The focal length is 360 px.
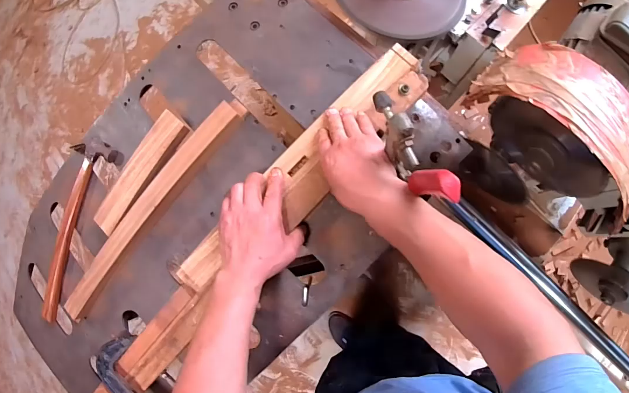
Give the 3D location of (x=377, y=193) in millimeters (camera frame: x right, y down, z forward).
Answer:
(68, -3, 386)

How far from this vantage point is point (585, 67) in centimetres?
28.5

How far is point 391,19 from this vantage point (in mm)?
535

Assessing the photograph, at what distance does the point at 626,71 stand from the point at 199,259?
65.7 cm

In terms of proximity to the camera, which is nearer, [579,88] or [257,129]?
[579,88]

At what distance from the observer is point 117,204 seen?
0.518 metres

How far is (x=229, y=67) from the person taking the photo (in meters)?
0.551

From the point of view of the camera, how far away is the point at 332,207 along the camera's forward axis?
52.3 centimetres

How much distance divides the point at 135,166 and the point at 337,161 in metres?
0.325

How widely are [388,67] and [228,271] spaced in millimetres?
368

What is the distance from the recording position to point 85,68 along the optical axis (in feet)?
4.648

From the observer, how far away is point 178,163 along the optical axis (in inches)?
19.68

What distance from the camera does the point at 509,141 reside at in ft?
1.478

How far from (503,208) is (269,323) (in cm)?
69.1

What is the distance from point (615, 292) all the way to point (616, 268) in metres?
0.053

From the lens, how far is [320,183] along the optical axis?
483mm

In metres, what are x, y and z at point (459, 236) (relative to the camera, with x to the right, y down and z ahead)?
(0.138, 0.041, 0.325)

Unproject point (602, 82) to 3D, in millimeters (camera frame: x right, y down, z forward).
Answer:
(302, -116, 276)

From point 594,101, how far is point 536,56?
91 millimetres
